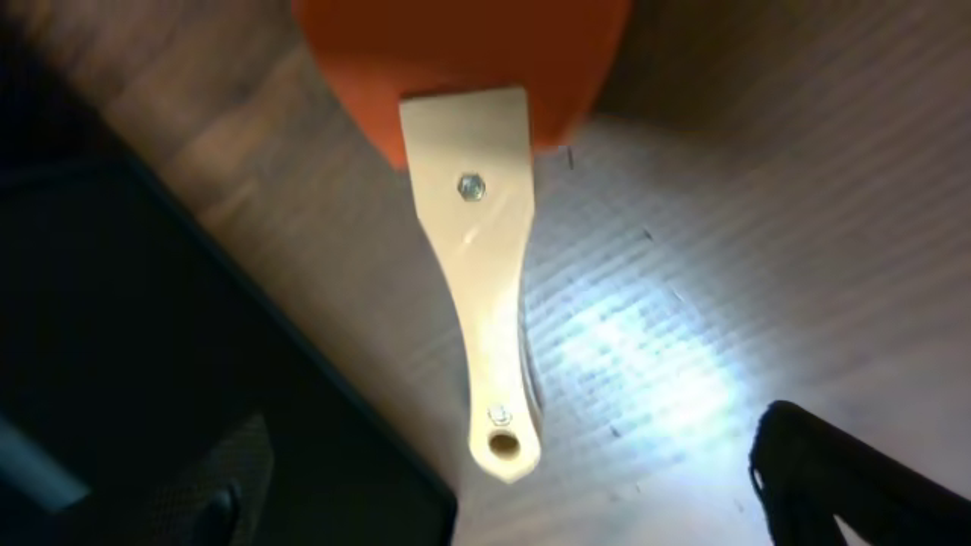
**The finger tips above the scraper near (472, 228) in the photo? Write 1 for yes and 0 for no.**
0

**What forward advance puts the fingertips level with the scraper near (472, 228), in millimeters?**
59 mm

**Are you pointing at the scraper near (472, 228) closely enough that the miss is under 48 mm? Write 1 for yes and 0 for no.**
1

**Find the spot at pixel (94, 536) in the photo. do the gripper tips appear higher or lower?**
higher

